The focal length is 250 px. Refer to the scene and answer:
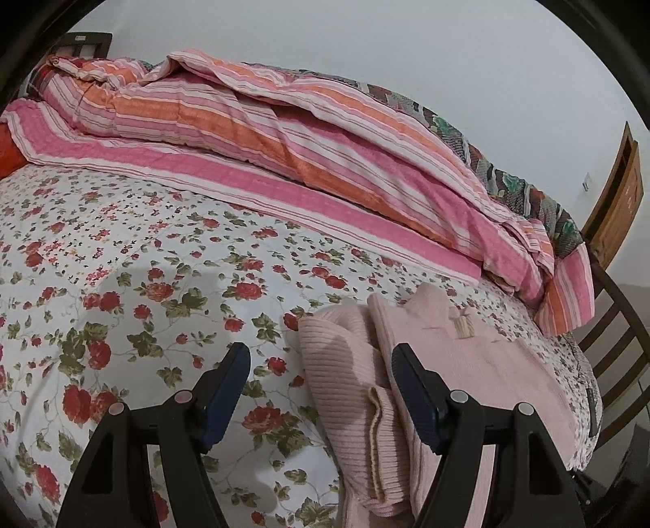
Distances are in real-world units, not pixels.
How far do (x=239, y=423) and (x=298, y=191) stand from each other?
1.139ft

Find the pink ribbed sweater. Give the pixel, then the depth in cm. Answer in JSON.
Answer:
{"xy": [345, 386], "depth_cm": 13.7}

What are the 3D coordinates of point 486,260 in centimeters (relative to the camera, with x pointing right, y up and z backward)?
(36.8, 4.9, -46.6)

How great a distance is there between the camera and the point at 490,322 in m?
0.366

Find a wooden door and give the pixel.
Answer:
(618, 199)

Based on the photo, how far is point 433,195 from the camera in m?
0.396

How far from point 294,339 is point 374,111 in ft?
1.315

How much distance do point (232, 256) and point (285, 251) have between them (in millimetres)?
67

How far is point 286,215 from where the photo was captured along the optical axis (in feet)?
1.093

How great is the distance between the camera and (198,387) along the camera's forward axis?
0.076 meters

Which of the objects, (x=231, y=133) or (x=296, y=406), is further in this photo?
(x=231, y=133)

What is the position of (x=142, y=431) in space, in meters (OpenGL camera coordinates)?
(-0.058, -0.049, -0.055)

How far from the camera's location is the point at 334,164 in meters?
0.363

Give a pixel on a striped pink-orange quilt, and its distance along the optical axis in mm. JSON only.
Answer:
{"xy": [284, 134], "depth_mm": 328}

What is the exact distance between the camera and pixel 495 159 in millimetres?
537

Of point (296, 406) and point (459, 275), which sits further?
point (459, 275)

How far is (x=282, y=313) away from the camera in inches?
7.83

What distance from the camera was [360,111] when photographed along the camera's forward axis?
1.113ft

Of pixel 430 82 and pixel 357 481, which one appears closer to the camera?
pixel 357 481

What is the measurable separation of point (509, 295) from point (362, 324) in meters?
0.609
